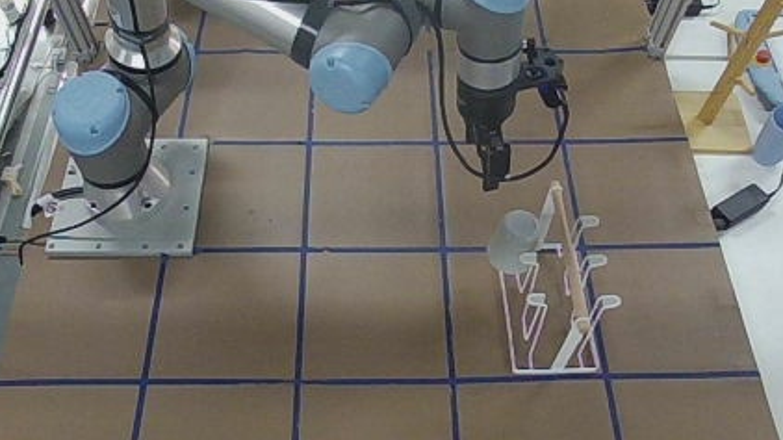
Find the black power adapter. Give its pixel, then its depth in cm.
(752, 197), 129.6 cm
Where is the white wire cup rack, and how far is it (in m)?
(551, 312), 1.116 m
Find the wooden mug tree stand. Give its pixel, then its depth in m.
(718, 119), 1.399 m
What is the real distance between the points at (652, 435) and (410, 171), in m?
0.604
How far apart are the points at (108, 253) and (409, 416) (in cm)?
58.6
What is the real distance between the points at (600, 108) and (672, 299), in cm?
42.8
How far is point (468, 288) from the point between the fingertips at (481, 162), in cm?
24.7
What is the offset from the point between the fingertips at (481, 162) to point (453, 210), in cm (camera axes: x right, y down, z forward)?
-1.0, 4.3, 24.4
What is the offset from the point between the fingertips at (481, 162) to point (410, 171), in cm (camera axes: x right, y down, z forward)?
-8.3, -3.3, 28.7
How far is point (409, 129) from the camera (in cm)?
131.0
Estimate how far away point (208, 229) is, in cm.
120.3
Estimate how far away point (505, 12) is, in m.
0.718
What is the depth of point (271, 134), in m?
1.303
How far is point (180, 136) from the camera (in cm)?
129.4
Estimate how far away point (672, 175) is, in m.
1.255
